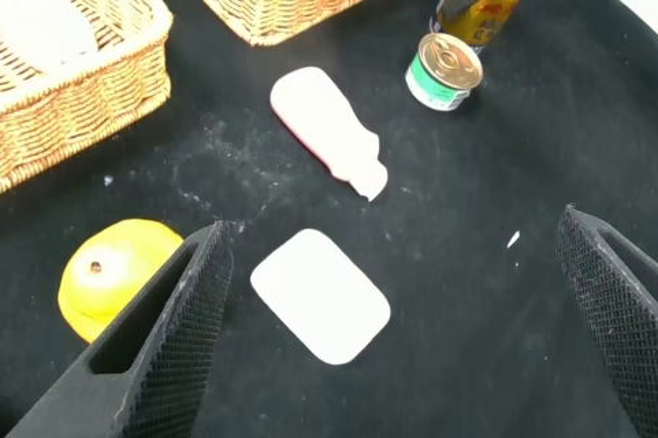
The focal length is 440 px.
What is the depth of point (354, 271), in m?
0.313
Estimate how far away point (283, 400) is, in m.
0.274
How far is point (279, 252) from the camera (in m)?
0.300
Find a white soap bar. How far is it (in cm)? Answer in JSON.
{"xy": [322, 296], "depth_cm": 29.5}
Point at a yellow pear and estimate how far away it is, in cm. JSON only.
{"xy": [114, 274], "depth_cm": 19.8}
